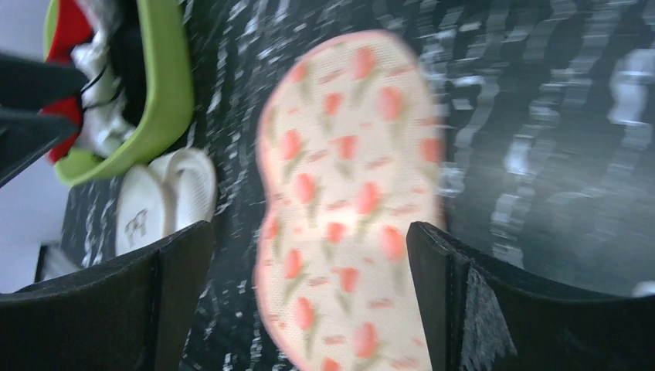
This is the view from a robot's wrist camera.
[request] Checking: how far is the surface at x=23, y=80 from my camera right now?
A) 14.9cm
B) 27.8cm
[reply] B
[request] Figure out whether the surface at x=621, y=188 or the surface at x=488, y=143 is nearer the camera.
A) the surface at x=621, y=188
B) the surface at x=488, y=143
[reply] A
[request] The surface at x=299, y=37 is how far from the camera?
A) 18.4cm
B) 80.8cm
C) 38.5cm
D) 8.8cm
[reply] C
[request] Give me the range from the camera to the surface at x=534, y=124.
A) 25.9cm
B) 15.7cm
[reply] A
[request] From where the camera is, is the surface at x=324, y=19 the more distant one compared to the surface at x=70, y=163?
A) Yes
B) No
[reply] B
[request] Straight-line distance, the surface at x=324, y=19 to the surface at x=70, y=163?
A) 82.2cm
B) 44.5cm
[reply] B
[request] The surface at x=23, y=80 and the surface at x=488, y=143: distance?
A) 78.6cm
B) 39.2cm
[reply] B
